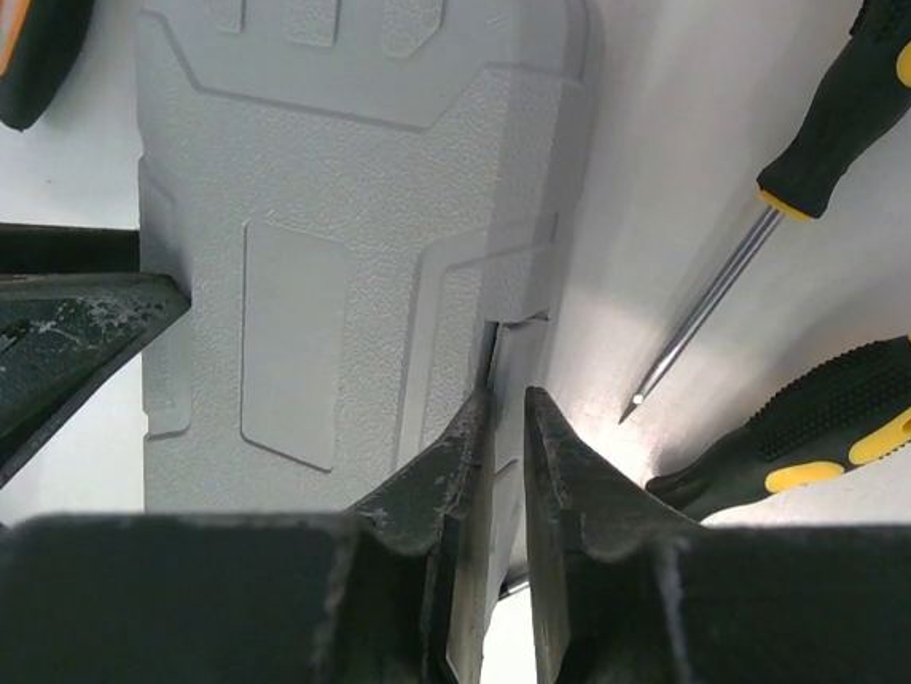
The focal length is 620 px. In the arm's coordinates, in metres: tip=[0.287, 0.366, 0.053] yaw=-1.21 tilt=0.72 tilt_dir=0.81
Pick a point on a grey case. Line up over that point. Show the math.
Grey case: pixel (367, 115)
Where the gripper would land: (513, 390)
Offset right in the image ≈ -0.032 m
Offset up in the image ≈ 0.065 m
Image right, in the arm's axes = (cos(yaw), sin(yaw)) = (cos(-1.21), sin(-1.21)) = (0.353, -0.936)
Image up, in the arm's axes = (-sin(yaw), cos(yaw)) = (0.936, 0.353)
Move = offset right × image right + offset up × image up = -0.032 × (0.353, -0.936) + 0.065 × (0.936, 0.353) = (0.050, 0.053) m
Target = tip + move = (0.287, 0.366) + (0.050, 0.053) = (0.337, 0.419) m
Length of the move = √(0.050² + 0.053²) = 0.073 m
Lined up before moving (within 0.02 m)? 0.073 ≥ 0.02, so no
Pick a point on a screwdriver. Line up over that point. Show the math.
Screwdriver: pixel (862, 405)
Where the gripper would land: (513, 390)
Offset right in the image ≈ 0.080 m
Offset up in the image ≈ 0.001 m
Image right, in the arm's axes = (cos(yaw), sin(yaw)) = (cos(-1.21), sin(-1.21)) = (0.353, -0.936)
Image up, in the arm's axes = (-sin(yaw), cos(yaw)) = (0.936, 0.353)
Move = offset right × image right + offset up × image up = 0.080 × (0.353, -0.936) + 0.001 × (0.936, 0.353) = (0.029, -0.075) m
Target = tip + move = (0.287, 0.366) + (0.029, -0.075) = (0.316, 0.291) m
Length of the move = √(0.029² + (-0.075)²) = 0.080 m
Lined up before moving (within 0.02 m)? 0.080 ≥ 0.02, so no
